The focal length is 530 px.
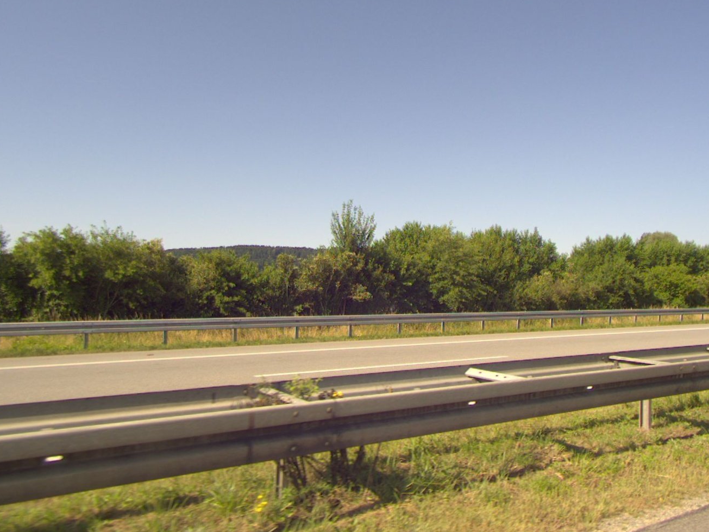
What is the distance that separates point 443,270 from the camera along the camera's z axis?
1245 inches

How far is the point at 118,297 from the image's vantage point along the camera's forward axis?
77.9 feet

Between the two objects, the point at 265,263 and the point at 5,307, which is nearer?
the point at 5,307

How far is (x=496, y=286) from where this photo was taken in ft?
116

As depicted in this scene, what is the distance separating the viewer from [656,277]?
45708mm

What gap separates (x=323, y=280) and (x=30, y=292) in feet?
42.9

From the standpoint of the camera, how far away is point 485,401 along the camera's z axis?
12.9 feet

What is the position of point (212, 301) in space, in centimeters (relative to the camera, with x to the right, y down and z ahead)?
(-664, 159, 2492)

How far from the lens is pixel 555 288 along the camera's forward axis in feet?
123

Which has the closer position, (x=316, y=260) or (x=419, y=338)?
(x=419, y=338)

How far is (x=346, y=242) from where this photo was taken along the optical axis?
29347 mm

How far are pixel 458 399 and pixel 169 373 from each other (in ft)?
21.6

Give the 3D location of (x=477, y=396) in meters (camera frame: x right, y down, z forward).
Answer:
(0.88, 0.90, 3.84)

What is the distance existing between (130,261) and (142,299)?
67.3 inches

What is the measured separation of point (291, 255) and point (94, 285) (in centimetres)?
894

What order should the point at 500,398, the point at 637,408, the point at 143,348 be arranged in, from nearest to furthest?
the point at 500,398 < the point at 637,408 < the point at 143,348

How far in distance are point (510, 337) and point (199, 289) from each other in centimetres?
1486

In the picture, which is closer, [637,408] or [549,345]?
[637,408]

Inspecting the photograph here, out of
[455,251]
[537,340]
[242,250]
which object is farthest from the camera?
[455,251]

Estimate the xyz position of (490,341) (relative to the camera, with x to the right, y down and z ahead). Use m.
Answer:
(3.79, 2.03, 14.98)

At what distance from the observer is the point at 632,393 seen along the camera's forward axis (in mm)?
4828

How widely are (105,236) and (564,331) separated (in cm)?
1875

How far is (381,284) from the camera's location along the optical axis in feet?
97.0
